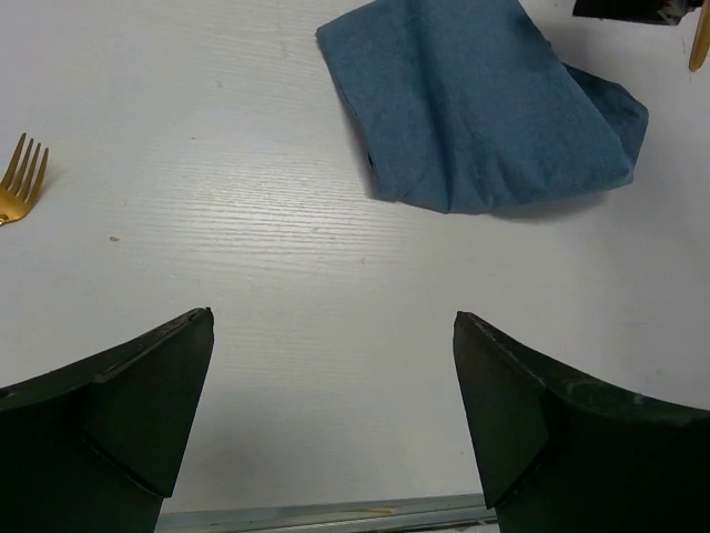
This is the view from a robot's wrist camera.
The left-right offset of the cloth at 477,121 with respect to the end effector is 11.1 cm right.
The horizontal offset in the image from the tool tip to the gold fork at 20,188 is 24.0 cm left.
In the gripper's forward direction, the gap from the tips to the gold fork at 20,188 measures 16.8 cm.
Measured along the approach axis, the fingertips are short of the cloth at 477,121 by 24.0 cm.
